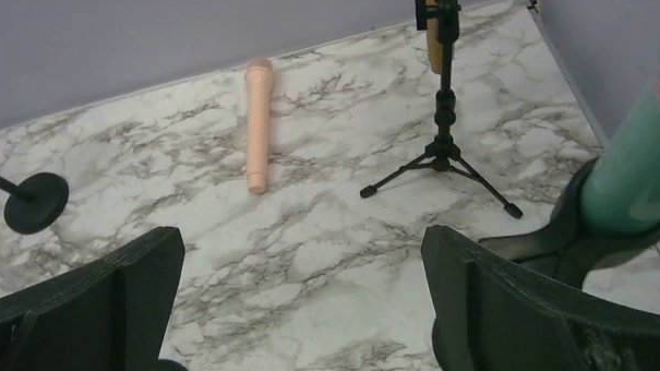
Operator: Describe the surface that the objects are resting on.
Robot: They are on a white surface with grey, marble-like veining.
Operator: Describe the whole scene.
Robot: A peach-coloured, microphone-shaped object lies on a flat surface beside a small black tripod stand holding something tan. A blurry teal-green object sits in a black holder at the right, and part of a round black base shows at the left. Dark gripper fingers reach in from the bottom corners.
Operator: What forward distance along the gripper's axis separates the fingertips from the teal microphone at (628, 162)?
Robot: Approx. 2.5 centimetres.
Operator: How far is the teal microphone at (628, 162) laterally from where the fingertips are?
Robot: 12.1 centimetres right or so.
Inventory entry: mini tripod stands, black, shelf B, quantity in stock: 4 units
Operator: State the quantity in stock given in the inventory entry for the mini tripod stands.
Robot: 4 units
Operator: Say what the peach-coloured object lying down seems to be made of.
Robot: It seems to be made of smooth, matte plastic.
